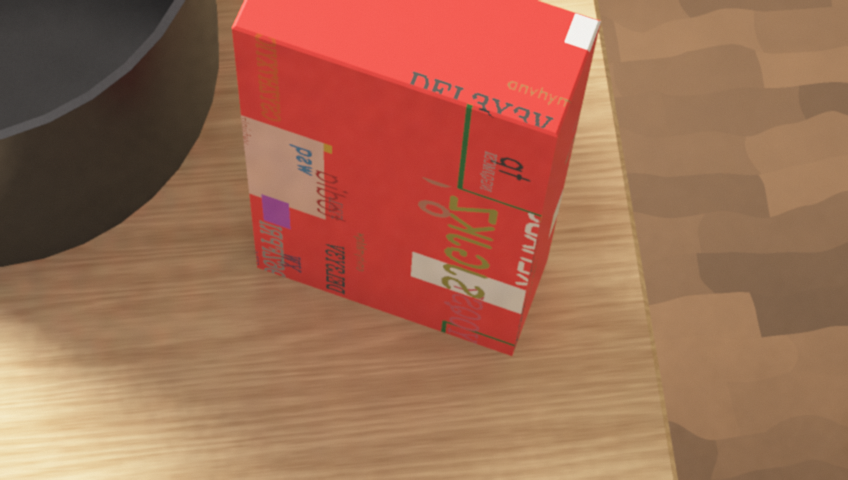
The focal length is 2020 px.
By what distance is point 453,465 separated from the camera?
664mm

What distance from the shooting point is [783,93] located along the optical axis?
1.717 metres

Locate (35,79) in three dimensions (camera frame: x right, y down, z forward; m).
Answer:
(-0.137, -0.057, 0.713)

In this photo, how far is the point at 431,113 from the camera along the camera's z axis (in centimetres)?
54.5

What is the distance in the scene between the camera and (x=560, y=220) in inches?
27.64

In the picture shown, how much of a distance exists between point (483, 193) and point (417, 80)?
0.175 ft

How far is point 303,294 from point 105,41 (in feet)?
0.393

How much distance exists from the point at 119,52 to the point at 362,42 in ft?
0.659

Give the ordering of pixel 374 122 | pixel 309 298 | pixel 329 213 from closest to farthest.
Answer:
pixel 374 122 < pixel 329 213 < pixel 309 298

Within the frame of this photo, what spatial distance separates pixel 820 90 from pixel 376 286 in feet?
3.672

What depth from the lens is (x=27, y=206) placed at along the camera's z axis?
2.128 ft

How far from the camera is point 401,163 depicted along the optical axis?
1.898ft

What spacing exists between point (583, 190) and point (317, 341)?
0.356ft

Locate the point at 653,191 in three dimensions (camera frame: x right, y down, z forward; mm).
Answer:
(191, -40, 1675)

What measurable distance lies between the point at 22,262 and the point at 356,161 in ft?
0.516

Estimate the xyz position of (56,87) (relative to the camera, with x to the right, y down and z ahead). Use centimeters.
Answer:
(-13.0, -5.4, 71.2)

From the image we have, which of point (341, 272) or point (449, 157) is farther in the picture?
point (341, 272)

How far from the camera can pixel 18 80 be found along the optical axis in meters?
0.713

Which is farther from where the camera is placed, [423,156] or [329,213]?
[329,213]

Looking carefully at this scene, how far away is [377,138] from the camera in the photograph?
57.0 centimetres

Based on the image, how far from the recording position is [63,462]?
66.0 cm

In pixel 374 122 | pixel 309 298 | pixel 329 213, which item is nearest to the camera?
pixel 374 122

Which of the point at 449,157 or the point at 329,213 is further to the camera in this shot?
the point at 329,213
